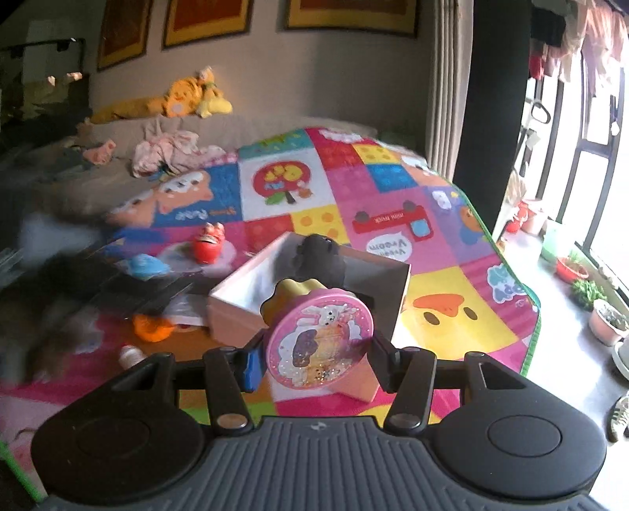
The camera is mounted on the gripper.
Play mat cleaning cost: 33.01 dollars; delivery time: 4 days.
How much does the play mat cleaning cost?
The play mat cleaning costs 33.01 dollars.

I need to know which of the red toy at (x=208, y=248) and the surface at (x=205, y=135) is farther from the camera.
the surface at (x=205, y=135)

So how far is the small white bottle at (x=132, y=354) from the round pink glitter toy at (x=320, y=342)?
258 mm

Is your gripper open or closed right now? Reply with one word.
Closed

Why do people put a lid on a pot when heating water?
A lid traps heat and steam, so the water boils faster.

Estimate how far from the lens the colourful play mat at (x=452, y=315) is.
425 mm

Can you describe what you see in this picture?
I see my gripper holding a round pink glittery item above an open box on a colourful children's play mat, with a sofa behind it and potted plants by a bright window.

